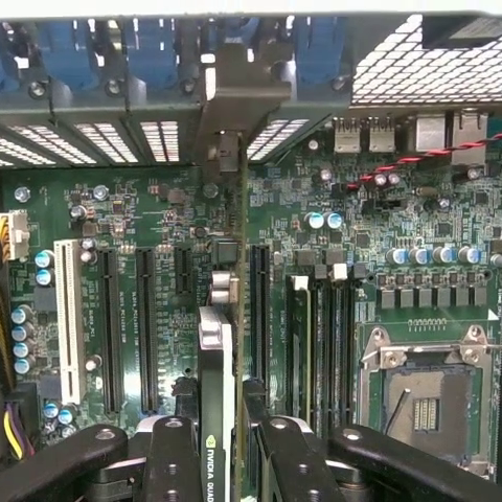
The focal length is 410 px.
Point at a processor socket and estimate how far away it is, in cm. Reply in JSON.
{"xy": [427, 402], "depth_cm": 23.2}
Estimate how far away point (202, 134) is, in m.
0.141
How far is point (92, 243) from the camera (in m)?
0.217
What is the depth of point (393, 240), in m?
0.226
